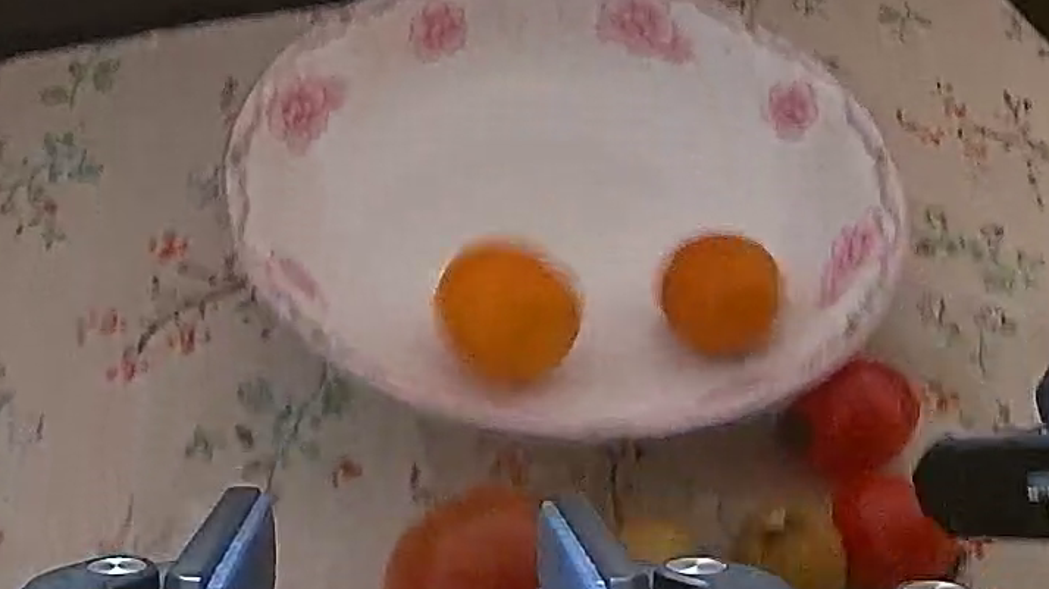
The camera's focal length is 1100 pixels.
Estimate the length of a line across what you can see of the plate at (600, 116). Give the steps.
Actual span: about 17.8 cm
Opposite edges: (224, 174), (902, 231)
Span in pixels = sqrt((902 - 224)^2 + (231 - 174)^2) = 680 px
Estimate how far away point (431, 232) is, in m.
0.303
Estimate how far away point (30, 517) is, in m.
0.247
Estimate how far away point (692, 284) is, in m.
0.261
